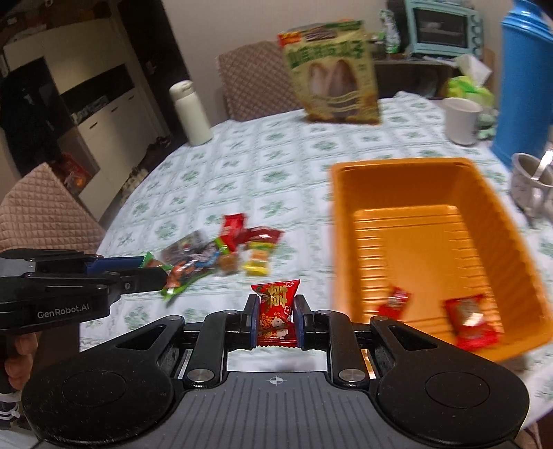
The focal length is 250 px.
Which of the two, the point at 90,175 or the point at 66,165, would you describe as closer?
the point at 66,165

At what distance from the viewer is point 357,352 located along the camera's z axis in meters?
0.067

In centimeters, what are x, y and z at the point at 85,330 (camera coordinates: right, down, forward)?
(-31.1, 14.9, 32.0)

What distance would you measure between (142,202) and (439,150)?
640 millimetres

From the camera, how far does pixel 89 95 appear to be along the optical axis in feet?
5.680

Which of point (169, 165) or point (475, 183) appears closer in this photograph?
point (475, 183)

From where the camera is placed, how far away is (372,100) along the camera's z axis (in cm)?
48.2

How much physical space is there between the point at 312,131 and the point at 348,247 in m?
0.403

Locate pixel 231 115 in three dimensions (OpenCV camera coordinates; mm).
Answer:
(-226, -637, 1208)

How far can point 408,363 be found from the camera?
0.057m

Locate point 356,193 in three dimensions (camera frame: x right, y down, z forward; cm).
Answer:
(11.0, -6.3, 33.8)

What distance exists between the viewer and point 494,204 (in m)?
0.222

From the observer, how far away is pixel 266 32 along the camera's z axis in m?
1.032

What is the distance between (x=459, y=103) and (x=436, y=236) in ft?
1.159

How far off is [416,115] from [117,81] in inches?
117.71

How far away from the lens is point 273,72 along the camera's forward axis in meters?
1.060

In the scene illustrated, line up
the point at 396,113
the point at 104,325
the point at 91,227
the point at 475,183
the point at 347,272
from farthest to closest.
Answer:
1. the point at 91,227
2. the point at 396,113
3. the point at 104,325
4. the point at 475,183
5. the point at 347,272

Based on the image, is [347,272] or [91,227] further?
[91,227]

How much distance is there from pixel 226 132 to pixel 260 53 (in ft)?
2.210

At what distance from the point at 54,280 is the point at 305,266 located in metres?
0.264

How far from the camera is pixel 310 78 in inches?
19.43

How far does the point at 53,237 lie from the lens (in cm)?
71.7

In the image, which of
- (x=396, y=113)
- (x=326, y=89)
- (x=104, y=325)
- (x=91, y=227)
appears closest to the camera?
(x=104, y=325)
